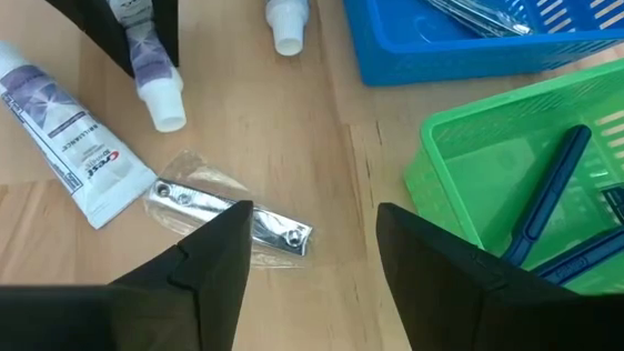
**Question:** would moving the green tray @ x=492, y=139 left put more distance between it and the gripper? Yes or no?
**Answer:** no

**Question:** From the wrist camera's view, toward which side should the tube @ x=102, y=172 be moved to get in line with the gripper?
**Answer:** right

